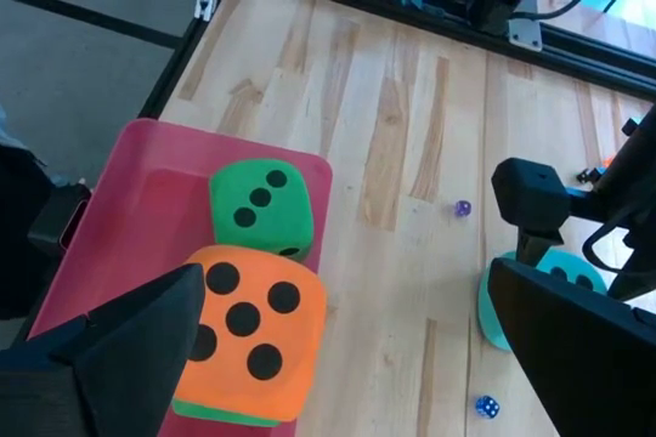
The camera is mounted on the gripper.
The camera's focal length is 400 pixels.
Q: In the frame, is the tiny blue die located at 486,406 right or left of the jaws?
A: right
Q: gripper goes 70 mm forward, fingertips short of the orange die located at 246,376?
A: no
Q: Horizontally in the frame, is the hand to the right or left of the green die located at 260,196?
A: right
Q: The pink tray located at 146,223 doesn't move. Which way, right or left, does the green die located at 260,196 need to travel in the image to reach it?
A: left
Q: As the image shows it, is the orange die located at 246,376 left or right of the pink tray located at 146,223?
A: right
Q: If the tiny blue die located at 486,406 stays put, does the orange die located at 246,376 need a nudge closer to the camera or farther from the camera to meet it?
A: farther
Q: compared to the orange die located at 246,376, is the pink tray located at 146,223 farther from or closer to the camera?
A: farther
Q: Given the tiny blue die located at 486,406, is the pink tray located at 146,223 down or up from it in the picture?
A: up
